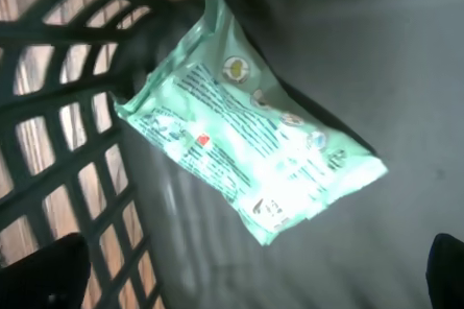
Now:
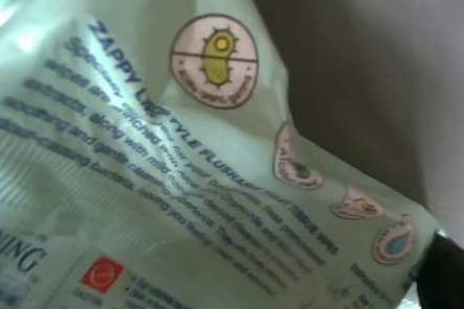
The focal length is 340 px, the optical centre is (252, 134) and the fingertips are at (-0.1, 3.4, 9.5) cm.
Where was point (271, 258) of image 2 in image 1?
[261, 140]
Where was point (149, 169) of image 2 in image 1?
[217, 102]
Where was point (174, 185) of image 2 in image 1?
[224, 108]
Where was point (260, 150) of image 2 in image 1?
[246, 97]
